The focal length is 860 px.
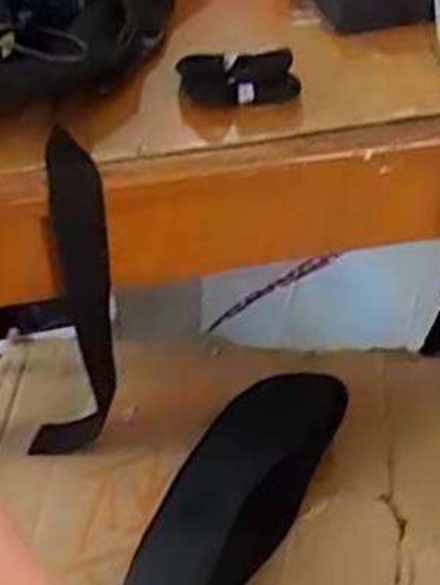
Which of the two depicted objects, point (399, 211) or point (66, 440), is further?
point (66, 440)

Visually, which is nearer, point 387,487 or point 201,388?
point 387,487

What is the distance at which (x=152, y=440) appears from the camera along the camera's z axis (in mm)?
717

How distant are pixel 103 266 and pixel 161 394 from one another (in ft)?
0.692

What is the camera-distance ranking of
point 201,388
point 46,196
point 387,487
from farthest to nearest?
point 201,388, point 387,487, point 46,196

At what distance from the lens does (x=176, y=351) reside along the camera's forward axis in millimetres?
774

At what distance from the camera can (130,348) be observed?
2.606ft

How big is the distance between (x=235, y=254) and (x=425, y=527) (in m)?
0.257

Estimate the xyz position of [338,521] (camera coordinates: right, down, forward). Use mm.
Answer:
(89, 175, 645)

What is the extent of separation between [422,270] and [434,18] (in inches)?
18.68

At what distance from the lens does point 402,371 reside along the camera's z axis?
755 mm

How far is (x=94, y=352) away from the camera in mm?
635

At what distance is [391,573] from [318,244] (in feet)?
0.821

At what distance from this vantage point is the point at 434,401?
72.6 cm

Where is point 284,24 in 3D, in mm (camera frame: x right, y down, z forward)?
(48, -197, 644)

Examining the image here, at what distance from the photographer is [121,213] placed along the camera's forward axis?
0.558 meters

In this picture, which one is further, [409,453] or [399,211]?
[409,453]

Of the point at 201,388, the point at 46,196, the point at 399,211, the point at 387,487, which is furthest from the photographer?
the point at 201,388

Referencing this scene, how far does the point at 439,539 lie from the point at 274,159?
1.034ft

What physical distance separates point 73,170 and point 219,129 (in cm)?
9.6

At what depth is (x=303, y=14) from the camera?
0.643m

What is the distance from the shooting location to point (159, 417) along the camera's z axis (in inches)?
28.79

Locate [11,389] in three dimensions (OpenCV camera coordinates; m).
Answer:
(-0.186, 0.088, 0.801)
